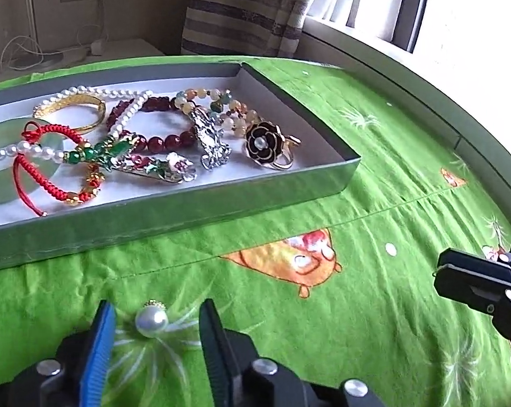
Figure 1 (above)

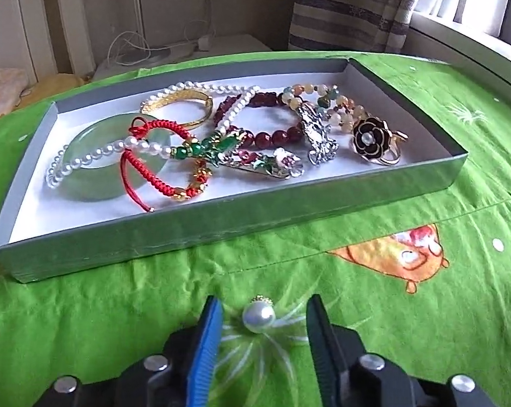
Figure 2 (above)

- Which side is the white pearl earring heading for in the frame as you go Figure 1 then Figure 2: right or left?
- right
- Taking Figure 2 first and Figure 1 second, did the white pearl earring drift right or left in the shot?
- left
